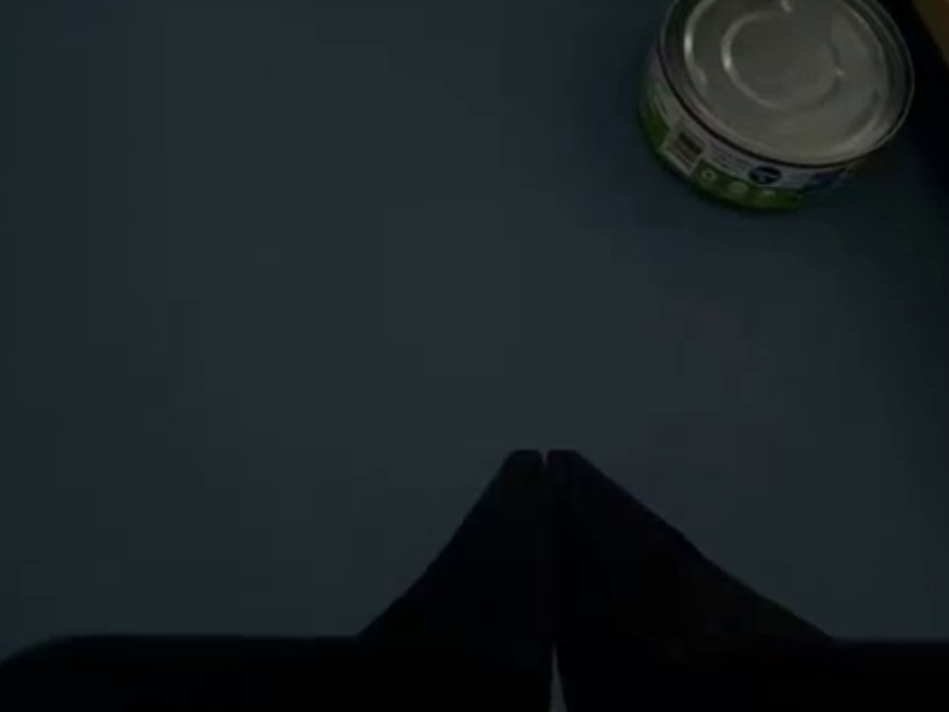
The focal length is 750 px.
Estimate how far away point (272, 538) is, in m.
0.218
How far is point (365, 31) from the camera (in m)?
0.283
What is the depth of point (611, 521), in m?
0.079
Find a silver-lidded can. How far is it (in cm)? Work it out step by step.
Pixel: (777, 91)
Edges: (656, 40), (896, 128)
Size in the image = sqrt((896 - 656)^2 + (128 - 40)^2) = 256 px
Physical size: about 8.3 cm
Depth = focal length * physical size / size in the image = 750 * 8.3 / 256 = 24.3 cm
